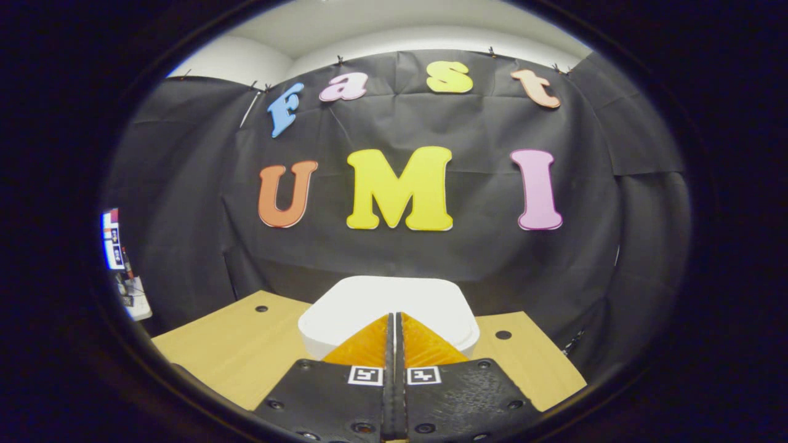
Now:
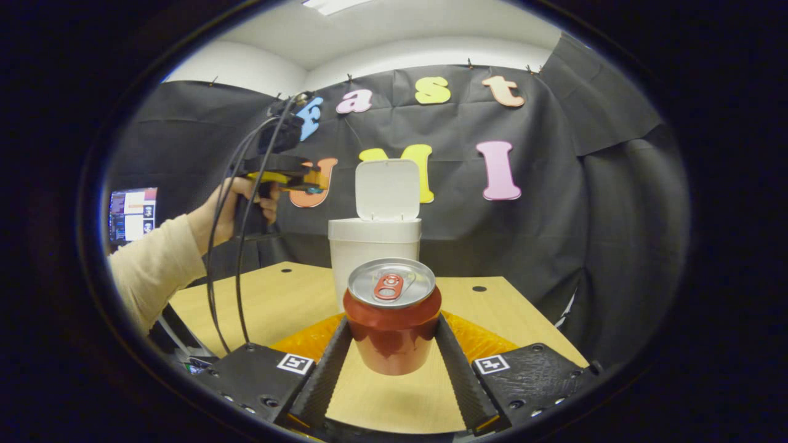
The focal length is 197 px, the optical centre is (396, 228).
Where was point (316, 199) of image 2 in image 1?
[290, 217]
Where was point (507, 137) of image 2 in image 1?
[545, 146]
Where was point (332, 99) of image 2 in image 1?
[316, 85]
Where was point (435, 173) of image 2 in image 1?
[454, 188]
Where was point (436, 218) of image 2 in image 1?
[455, 252]
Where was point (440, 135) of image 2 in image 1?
[460, 135]
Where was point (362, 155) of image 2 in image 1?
[352, 158]
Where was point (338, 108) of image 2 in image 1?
[322, 95]
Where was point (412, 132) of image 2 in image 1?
[423, 129]
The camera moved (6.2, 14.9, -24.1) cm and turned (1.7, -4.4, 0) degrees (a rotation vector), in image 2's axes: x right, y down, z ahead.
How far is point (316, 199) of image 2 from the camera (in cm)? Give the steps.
Match in image 1: (290, 217)
Lens distortion: too large to triangulate
Depth by eye ≈ 96.5 cm
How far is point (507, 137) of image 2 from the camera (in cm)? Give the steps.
Match in image 1: (545, 146)
Lens distortion: too large to triangulate
Depth by eye ≈ 68.7 cm
